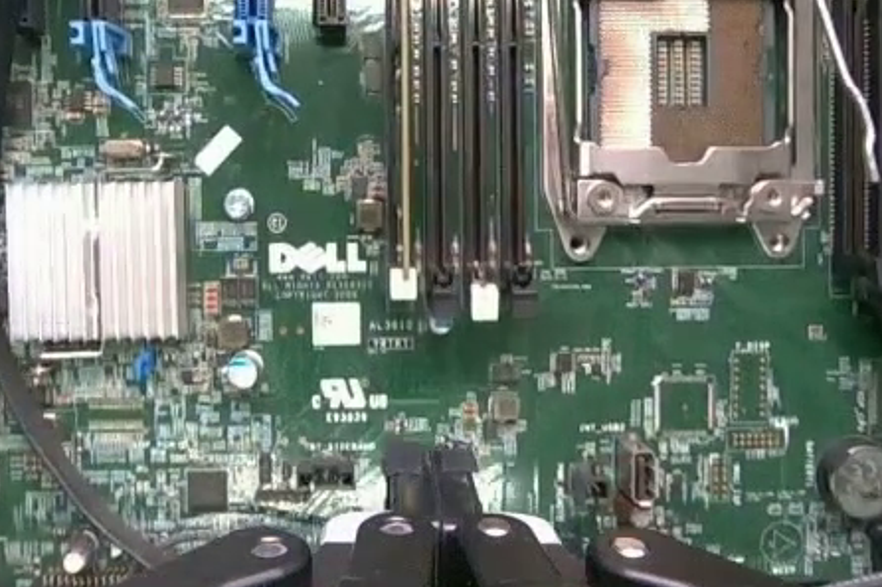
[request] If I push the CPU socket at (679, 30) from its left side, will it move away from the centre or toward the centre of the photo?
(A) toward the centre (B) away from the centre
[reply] (B) away from the centre
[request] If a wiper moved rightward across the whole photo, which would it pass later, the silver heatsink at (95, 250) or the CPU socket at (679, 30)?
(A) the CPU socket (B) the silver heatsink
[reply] (A) the CPU socket
